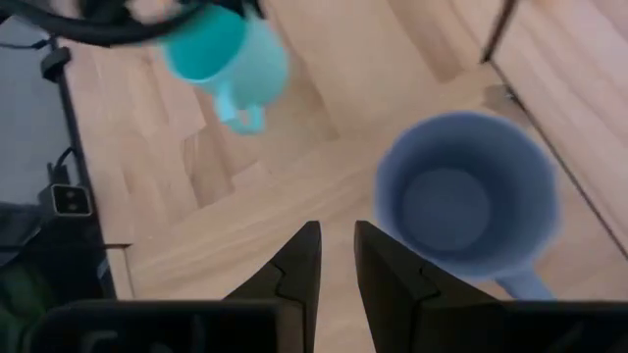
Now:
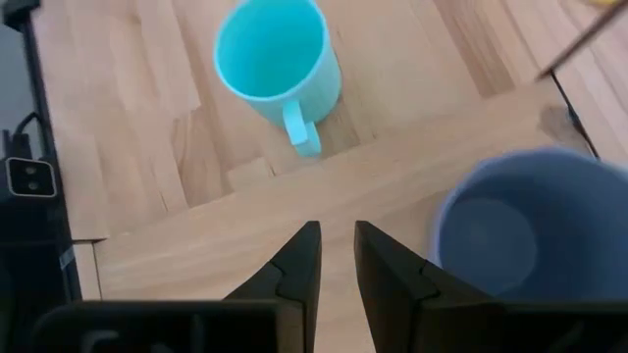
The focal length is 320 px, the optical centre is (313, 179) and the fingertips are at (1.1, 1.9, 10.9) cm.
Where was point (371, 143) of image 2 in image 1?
[348, 135]
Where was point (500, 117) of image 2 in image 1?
[451, 99]
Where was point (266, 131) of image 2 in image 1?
[261, 140]
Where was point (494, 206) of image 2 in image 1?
[450, 175]
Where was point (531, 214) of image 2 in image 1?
[480, 177]
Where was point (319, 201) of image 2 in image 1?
[306, 190]
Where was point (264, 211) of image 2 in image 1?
[261, 203]
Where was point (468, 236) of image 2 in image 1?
[431, 203]
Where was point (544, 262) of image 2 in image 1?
[493, 218]
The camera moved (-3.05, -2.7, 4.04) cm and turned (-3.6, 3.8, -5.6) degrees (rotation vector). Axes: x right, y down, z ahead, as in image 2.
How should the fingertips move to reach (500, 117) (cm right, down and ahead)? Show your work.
Match in image 1: (451, 99)
Lens distortion: small
With the camera's turn undone = (451, 99) rotated by (3.6, -3.8, 5.6) degrees = (436, 93)
Parallax in x = 436 - 500 = -64 px
Pixels from centre = 436 - 313 = 123 px
Depth = (focal length * move right - pixels from centre * move ahead) / parallax = (320 * (-3.05) - 123 * 4.04) / (-64) = (-976 - 496.92) / (-64) = -1472.92 / (-64) = 23.0 cm
Right of the camera ~ 13.6 cm
Down from the camera ~ -4.5 cm
Offset = (right, down, depth) - fingertips = (13.6, -4.5, 23.0) - (1.1, 1.9, 10.9) = (12.5, -6.4, 12.1) cm
Between the fingers? no
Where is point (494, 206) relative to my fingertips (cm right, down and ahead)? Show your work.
Match in image 1: (450, 175)
Lens distortion: small
With the camera's turn undone = (450, 175) rotated by (3.6, -3.8, 5.6) degrees = (426, 167)
Parallax in x = 426 - 494 = -68 px
Pixels from centre = 426 - 313 = 113 px
Depth = (focal length * move right - pixels from centre * move ahead) / parallax = (320 * (-3.05) - 113 * 4.04) / (-68) = (-976 - 456.52) / (-68) = -1432.52 / (-68) = 21.1 cm
Right of the camera = (x - centre x) * depth / focal length = (494 - 313) * 21.1 / 320 = 11.9 cm
Down from the camera = (y - centre y) * depth / focal length = (206 - 179) * 21.1 / 320 = 1.8 cm
Offset = (right, down, depth) - fingertips = (11.9, 1.8, 21.1) - (1.1, 1.9, 10.9) = (10.8, -0.1, 10.2) cm
Between the fingers? no
